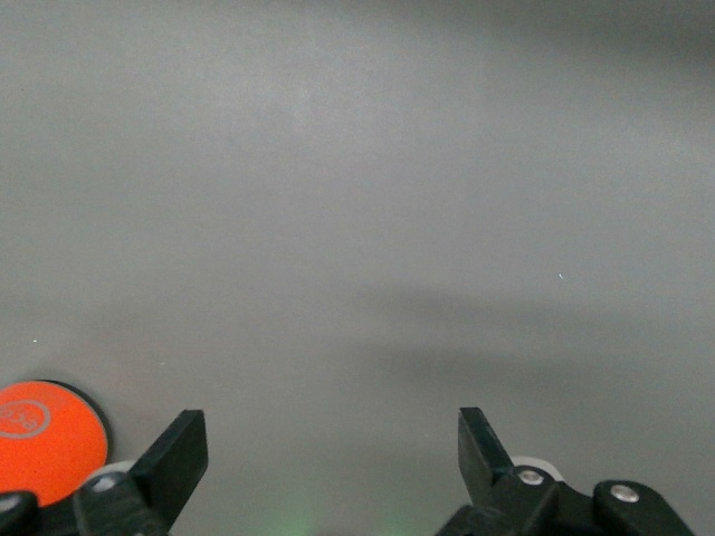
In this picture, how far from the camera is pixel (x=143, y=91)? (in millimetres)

Roughly 530 mm

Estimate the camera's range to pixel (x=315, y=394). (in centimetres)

Roughly 60.4 cm

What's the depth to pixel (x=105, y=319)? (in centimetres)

Roughly 59.7 cm

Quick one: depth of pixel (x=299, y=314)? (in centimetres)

Roughly 58.0 cm

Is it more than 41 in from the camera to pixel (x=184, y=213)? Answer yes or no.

No

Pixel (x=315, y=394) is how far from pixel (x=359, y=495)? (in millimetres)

Roughly 171 mm

